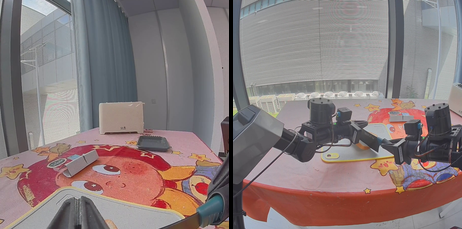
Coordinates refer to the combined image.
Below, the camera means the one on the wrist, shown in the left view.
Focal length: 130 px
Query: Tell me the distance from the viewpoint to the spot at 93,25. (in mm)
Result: Depth: 1108mm.
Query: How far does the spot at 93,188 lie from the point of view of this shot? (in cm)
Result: 20.3cm, roughly.
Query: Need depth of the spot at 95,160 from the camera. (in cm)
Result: 32.7cm from the camera.
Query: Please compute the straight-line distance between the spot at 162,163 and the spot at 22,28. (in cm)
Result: Roughly 110.0cm.
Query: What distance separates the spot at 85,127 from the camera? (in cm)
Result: The camera is 107.1cm from the spot at 85,127.
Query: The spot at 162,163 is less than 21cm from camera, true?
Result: No.
